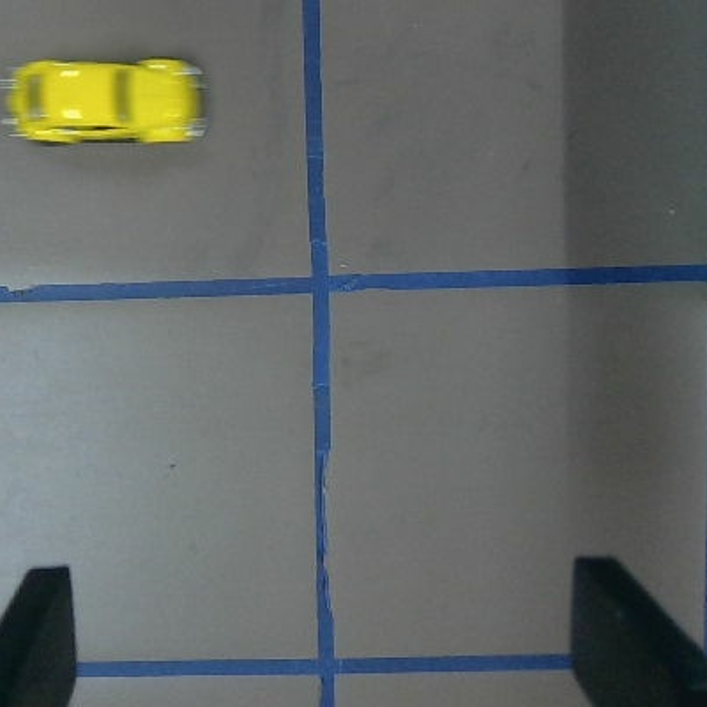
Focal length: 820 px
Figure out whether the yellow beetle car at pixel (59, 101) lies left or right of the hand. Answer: Hmm, left.
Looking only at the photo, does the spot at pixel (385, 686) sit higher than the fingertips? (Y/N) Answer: N.
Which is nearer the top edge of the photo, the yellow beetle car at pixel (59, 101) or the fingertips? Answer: The yellow beetle car at pixel (59, 101) is nearer the top of the photo than the fingertips.
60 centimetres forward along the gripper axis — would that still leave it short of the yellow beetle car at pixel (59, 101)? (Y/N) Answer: N
